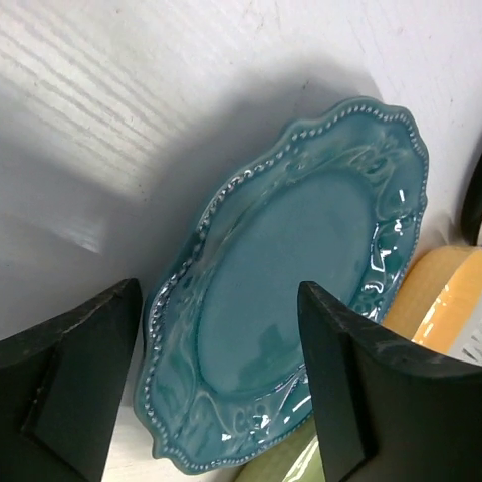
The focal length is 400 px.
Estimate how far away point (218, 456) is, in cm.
20.4
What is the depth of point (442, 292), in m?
0.302
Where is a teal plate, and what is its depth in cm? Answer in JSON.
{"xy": [289, 281], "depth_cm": 20.8}
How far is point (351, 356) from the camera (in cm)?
8.1
